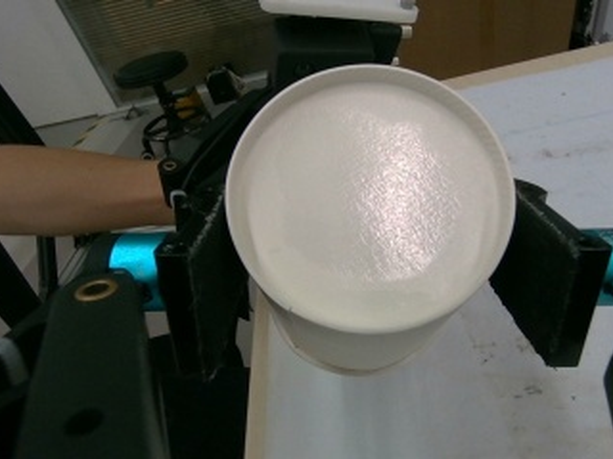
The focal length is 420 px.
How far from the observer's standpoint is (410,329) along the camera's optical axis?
0.082 meters

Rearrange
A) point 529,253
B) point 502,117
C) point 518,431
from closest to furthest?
point 529,253, point 518,431, point 502,117

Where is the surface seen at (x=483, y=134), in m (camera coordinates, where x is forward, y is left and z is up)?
(0.094, -0.041, 0.022)

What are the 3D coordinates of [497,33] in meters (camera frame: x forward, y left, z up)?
(1.726, -0.818, 0.842)

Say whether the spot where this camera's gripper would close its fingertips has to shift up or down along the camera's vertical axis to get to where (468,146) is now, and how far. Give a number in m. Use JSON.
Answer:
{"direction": "up", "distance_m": 0.026}

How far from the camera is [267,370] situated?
0.294m

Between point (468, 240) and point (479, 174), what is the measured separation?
1.6cm

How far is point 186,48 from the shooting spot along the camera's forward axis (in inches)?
109.17

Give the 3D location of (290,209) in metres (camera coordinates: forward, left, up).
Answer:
(0.093, 0.003, 0.004)

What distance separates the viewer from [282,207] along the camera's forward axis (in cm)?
9.4

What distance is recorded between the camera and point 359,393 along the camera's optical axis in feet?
0.860

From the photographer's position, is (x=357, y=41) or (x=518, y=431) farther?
(x=518, y=431)

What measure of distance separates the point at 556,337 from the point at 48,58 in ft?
11.579

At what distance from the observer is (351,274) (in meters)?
0.087

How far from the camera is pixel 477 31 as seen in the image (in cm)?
173.1

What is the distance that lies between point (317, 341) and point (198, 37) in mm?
2997

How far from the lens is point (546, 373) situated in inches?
9.43

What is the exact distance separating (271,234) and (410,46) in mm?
1964

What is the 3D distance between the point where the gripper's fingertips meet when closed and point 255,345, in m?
0.223

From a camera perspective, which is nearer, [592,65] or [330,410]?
[330,410]

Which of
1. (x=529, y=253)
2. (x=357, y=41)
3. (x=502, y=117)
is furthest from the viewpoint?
(x=502, y=117)

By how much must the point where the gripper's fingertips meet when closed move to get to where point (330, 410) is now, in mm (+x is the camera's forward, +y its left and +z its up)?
(147, 0, -107)

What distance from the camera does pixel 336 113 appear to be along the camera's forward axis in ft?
0.325

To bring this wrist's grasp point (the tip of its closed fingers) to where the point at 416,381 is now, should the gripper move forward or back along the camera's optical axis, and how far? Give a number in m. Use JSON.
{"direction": "forward", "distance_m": 0.146}

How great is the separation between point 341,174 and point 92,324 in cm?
5.7

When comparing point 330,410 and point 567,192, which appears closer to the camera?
point 330,410

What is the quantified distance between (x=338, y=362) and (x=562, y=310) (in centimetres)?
5.2
